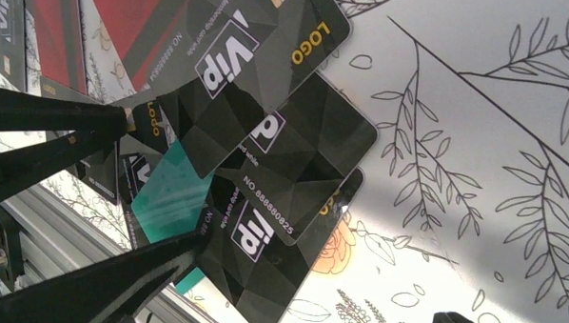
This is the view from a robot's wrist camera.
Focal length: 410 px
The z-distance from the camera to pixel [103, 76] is 205mm.
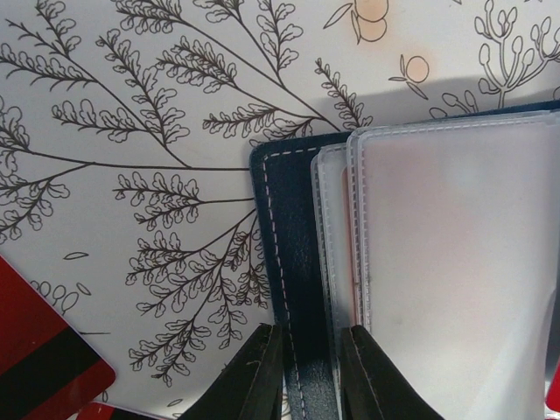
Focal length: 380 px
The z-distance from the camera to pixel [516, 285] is 100mm.
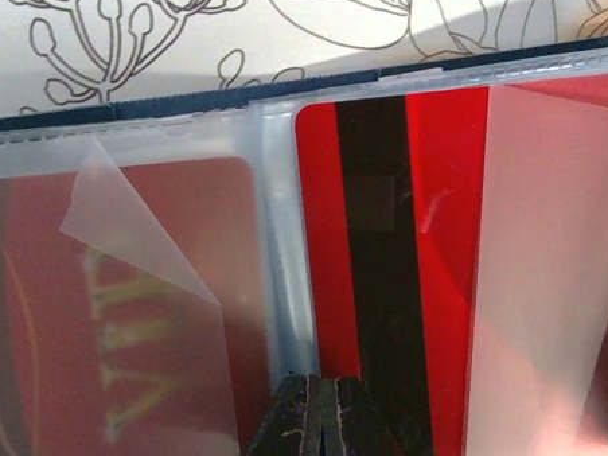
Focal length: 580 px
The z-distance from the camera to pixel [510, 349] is 95mm.
